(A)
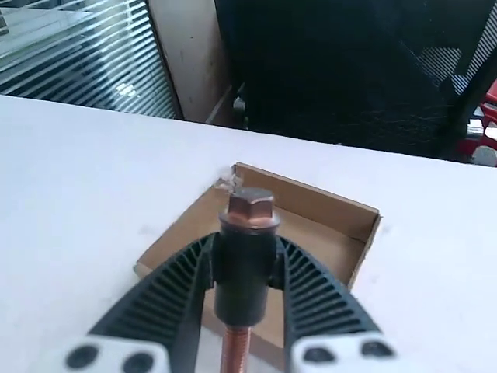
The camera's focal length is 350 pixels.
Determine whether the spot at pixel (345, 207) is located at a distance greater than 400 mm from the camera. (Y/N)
N
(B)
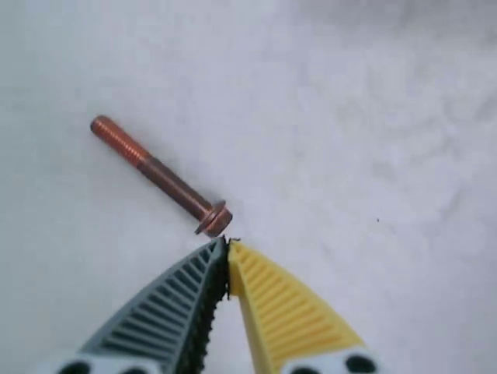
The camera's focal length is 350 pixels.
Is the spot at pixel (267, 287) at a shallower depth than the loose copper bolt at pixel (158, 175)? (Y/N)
Y
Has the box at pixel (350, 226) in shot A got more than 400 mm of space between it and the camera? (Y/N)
N
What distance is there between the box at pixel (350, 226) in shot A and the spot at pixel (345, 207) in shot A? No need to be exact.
Roughly 21 mm in a straight line.
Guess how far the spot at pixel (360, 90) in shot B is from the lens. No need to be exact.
The camera is 153 mm from the spot at pixel (360, 90) in shot B.
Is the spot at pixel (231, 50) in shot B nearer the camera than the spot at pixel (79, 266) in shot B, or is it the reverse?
Going with the spot at pixel (231, 50) in shot B.
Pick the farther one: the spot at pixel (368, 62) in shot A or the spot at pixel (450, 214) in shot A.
The spot at pixel (368, 62) in shot A sits farther back.
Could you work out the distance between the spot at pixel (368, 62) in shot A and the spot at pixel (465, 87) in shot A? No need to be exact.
About 181 mm, straight-line.
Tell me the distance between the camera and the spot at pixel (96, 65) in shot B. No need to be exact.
Estimated at 154 mm.
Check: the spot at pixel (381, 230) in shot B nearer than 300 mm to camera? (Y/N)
Y
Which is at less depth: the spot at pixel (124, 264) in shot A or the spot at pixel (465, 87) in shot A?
The spot at pixel (124, 264) in shot A is the nearer one.
